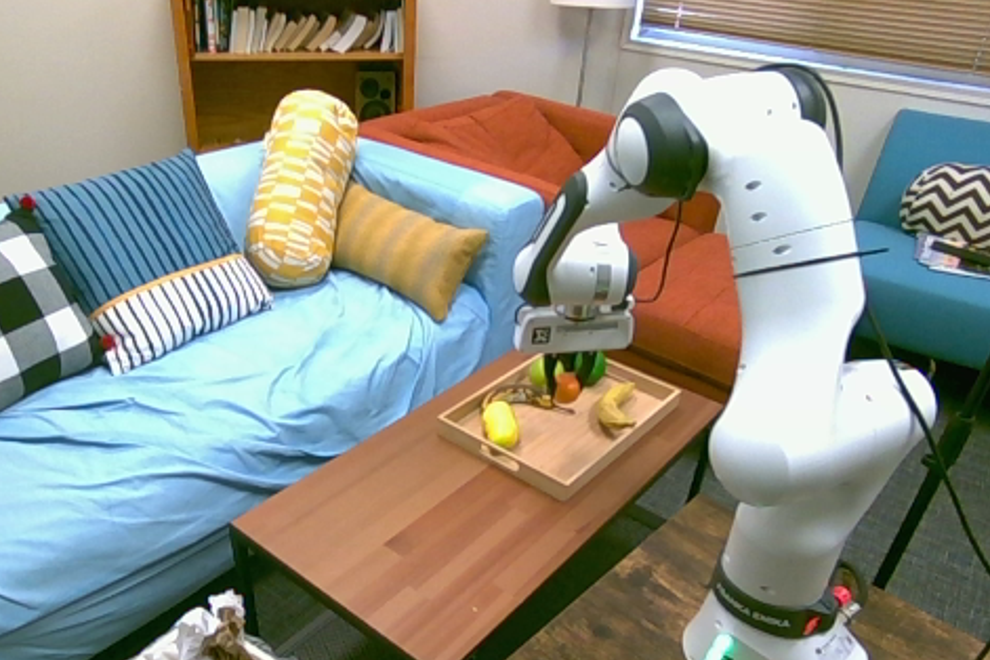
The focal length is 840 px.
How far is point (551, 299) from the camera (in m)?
1.22
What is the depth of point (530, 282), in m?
1.21
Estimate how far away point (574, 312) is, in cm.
134.2
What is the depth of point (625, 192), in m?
1.02
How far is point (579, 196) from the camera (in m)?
1.06
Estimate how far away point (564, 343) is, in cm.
139.9
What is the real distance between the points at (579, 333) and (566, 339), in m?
0.02
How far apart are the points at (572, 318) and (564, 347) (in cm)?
5.9
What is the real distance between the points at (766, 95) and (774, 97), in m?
0.009
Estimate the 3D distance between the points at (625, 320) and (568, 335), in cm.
9.7
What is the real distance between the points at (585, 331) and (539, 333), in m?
0.08
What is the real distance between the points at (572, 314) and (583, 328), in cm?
5.6
